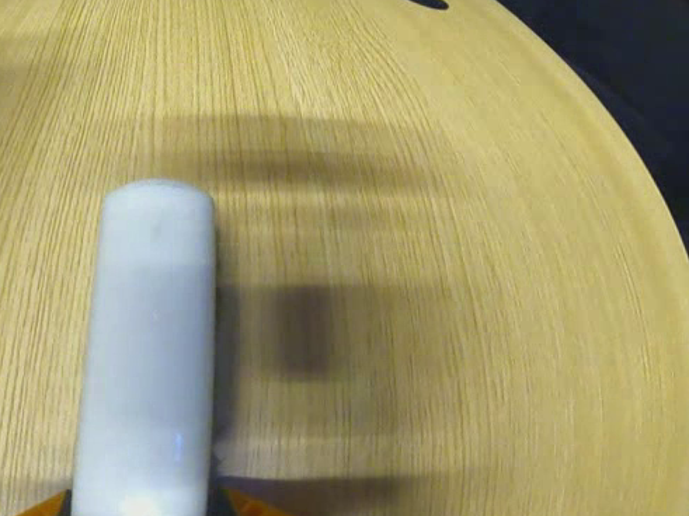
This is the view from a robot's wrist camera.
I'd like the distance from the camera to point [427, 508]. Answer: Estimated at 13.7 cm.
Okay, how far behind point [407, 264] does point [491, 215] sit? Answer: 2.9 cm, approximately.
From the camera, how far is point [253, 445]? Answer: Roughly 12.8 cm from the viewpoint.
